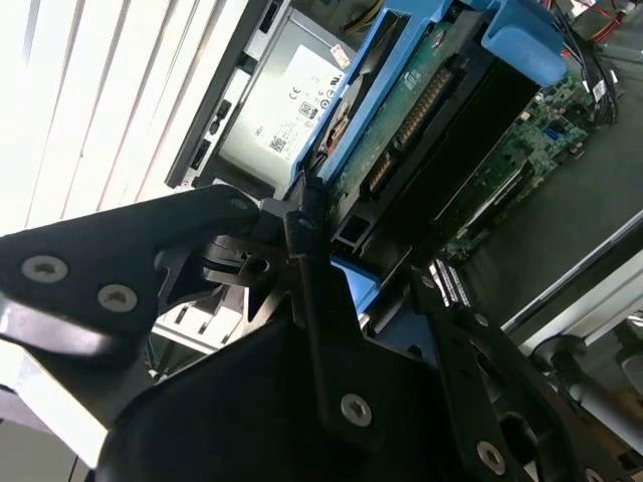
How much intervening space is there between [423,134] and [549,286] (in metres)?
0.316

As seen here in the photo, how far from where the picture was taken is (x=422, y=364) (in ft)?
0.299

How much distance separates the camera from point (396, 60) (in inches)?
5.18

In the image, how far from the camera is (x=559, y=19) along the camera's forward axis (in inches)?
13.25

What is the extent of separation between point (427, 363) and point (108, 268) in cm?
7.0

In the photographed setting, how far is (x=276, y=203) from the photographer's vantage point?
128 millimetres

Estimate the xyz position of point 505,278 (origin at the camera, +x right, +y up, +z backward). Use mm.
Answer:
(204, -43, -434)

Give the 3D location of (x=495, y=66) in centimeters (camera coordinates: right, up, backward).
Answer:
(4.5, 4.4, -10.2)

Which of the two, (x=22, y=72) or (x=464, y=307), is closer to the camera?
(x=464, y=307)

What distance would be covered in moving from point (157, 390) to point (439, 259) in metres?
0.484

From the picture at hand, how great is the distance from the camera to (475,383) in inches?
3.32

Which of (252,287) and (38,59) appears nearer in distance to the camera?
(252,287)

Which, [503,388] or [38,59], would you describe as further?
[38,59]

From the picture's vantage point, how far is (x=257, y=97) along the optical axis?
285 millimetres

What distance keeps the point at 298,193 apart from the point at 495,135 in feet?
0.233

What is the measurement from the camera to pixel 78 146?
0.476 meters

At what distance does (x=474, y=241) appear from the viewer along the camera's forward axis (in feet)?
1.669

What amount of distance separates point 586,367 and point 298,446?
72.7cm

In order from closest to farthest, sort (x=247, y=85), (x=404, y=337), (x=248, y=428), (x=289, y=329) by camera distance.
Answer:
(x=248, y=428) → (x=289, y=329) → (x=404, y=337) → (x=247, y=85)

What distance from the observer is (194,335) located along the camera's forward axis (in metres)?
0.639

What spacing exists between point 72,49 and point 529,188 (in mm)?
533

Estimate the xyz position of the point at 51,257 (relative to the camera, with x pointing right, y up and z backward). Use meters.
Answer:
(-0.047, -0.003, -0.069)

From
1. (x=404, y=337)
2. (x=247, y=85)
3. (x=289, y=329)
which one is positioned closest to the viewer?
(x=289, y=329)
